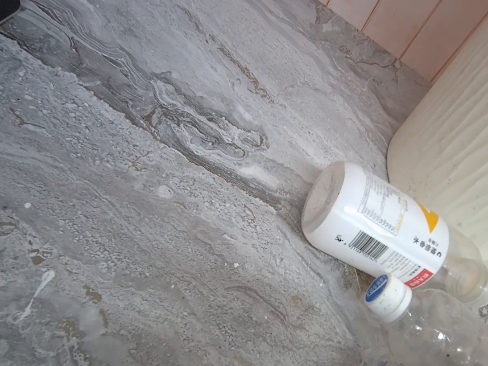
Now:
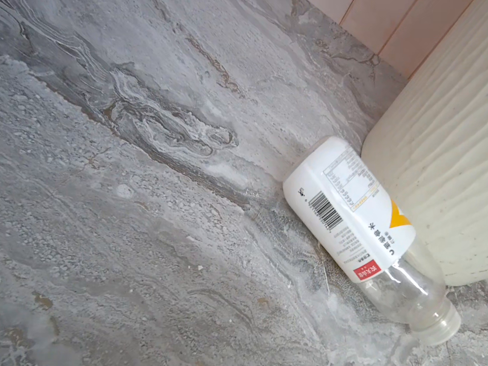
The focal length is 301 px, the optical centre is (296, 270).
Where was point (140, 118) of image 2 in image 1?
[178, 123]
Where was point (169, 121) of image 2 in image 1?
[204, 126]
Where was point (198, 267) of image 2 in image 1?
[234, 264]
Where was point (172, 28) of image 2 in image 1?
[205, 39]
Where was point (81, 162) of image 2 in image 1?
[125, 164]
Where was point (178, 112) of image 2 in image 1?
[212, 117]
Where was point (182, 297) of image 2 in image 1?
[220, 293]
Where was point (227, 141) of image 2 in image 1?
[258, 144]
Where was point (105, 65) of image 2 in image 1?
[146, 75]
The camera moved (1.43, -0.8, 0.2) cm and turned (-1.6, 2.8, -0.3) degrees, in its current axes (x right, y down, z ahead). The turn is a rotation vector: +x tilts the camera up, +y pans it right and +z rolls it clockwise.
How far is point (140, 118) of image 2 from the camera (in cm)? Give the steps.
Match in image 1: (178, 123)
Lens distortion: small, but non-square pixels can throw off triangulation
Depth by eye ≈ 23.2 cm
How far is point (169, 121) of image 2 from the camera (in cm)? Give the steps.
Match in image 1: (204, 126)
Lens distortion: small, but non-square pixels can throw off triangulation
Depth by eye ≈ 24.3 cm
